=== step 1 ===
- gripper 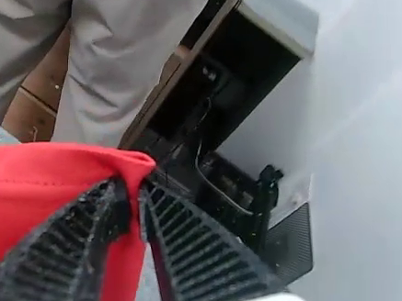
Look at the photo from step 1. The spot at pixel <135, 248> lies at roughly 14 centimeters from the camera.
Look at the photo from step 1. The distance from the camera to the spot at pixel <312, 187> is 118 centimeters.
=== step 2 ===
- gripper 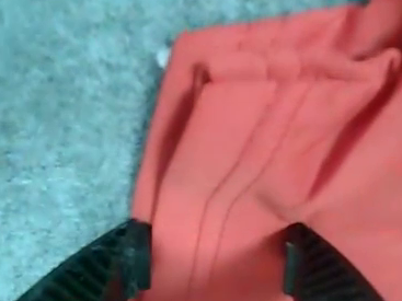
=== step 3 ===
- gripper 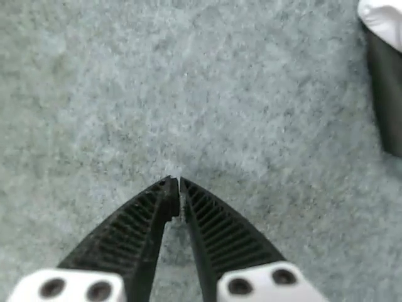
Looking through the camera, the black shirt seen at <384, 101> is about 14 centimeters away.
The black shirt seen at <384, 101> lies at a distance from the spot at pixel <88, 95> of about 15 centimeters.
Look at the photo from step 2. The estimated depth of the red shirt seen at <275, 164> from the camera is 11 centimeters.
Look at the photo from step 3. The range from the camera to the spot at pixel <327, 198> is 15 centimeters.
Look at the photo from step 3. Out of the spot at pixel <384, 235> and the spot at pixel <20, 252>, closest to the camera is the spot at pixel <20, 252>.
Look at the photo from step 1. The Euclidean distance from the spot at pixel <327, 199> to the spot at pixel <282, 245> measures 17 centimeters.
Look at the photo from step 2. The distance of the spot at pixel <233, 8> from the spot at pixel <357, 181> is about 5 centimeters.
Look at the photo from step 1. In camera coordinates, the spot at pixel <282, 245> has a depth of 116 centimeters.
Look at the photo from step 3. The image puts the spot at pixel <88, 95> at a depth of 13 centimeters.
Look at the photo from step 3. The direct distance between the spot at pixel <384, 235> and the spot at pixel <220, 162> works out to 10 centimeters.
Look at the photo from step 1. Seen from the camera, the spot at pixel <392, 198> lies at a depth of 94 centimeters.
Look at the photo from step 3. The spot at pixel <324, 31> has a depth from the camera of 15 centimeters.
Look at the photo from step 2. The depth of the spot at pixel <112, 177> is 11 centimeters.
